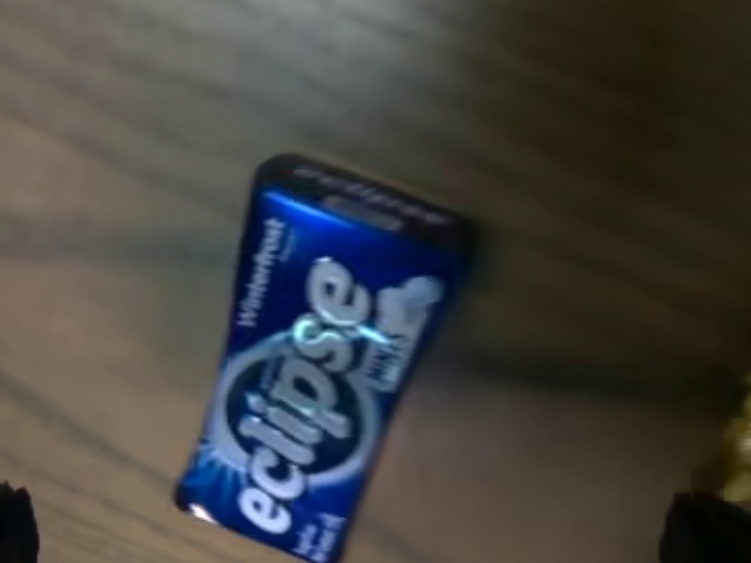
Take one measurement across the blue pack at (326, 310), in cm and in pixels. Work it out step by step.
Physical size ≈ 7.8 cm
Endpoints: (239, 531), (376, 184)
Size in the image = √((376 - 239)² + (531 - 184)²) = 373 px
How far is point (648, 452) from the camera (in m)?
0.140
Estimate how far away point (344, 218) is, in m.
0.111
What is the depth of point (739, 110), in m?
0.114
